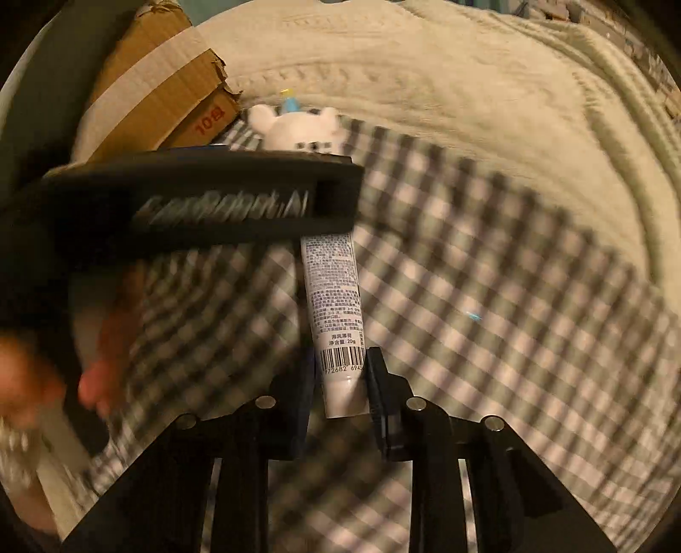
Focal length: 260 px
estimated depth of the point at <453, 223> (cm): 13.5
depth reading for the point at <384, 150> (cm): 14.4
gray-and-white checked cloth in view: Yes.
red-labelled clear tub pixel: No red-labelled clear tub in this image.
